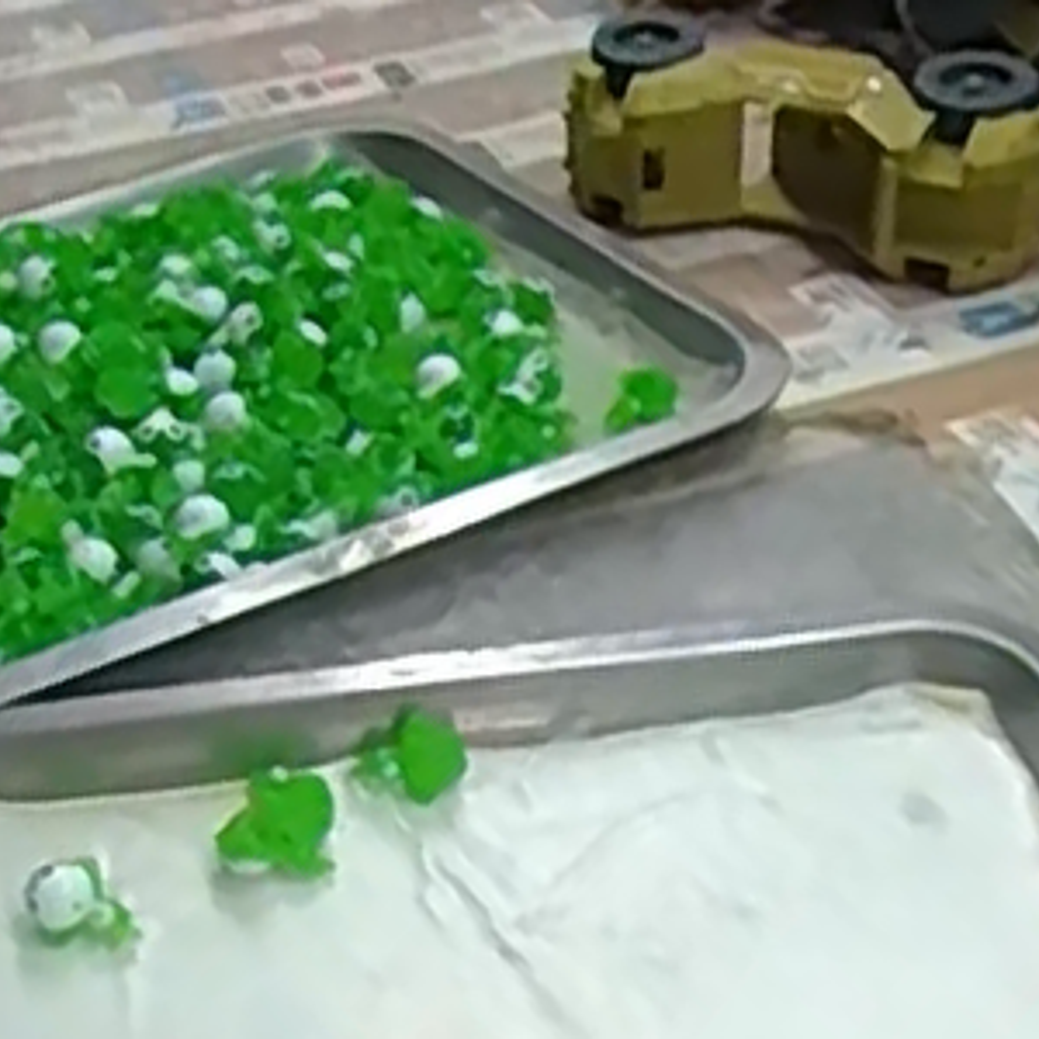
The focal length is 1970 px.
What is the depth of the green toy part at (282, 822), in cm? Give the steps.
Opposite edges: (217, 831), (330, 831)
True size: about 2.6 cm
Apparent size = 330 - 217 = 113 px
Depth = focal length * true size / apparent size = 1970 * 2.6 / 113 = 45.3 cm
